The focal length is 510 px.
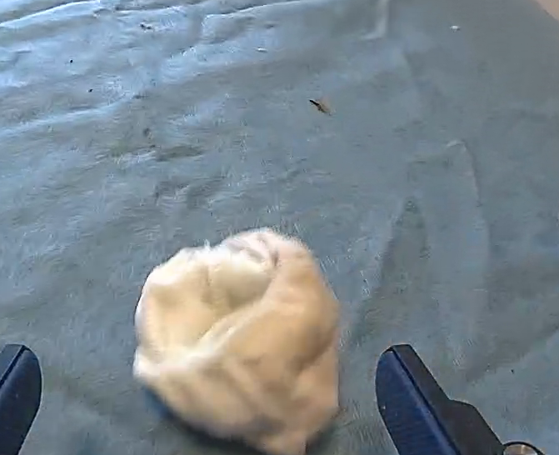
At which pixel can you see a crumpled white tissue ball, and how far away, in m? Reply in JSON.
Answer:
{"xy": [239, 339], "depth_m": 0.119}

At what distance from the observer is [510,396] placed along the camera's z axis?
17.0cm

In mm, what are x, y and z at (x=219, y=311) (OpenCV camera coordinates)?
(-16, 23, 141)

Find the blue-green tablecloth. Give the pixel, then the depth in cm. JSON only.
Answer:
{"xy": [64, 127], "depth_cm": 22.5}

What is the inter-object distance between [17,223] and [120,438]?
0.322 feet

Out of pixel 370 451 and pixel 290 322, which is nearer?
pixel 290 322

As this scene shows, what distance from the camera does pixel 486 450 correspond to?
3.20 inches

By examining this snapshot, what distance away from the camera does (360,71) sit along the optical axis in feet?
0.945

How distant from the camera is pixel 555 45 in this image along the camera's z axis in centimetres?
37.0

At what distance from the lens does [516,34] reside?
36.5 centimetres

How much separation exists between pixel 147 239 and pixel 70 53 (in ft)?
0.475

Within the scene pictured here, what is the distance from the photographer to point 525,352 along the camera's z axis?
0.183 meters

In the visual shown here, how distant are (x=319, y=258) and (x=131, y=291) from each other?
72 mm

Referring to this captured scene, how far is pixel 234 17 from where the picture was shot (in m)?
0.310

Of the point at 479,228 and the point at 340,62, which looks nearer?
the point at 479,228

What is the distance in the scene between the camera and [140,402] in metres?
0.151

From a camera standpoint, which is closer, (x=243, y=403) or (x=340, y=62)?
(x=243, y=403)

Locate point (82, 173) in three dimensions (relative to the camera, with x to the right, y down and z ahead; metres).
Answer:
(-0.085, -0.023, 0.207)

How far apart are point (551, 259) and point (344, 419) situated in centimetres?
13.1
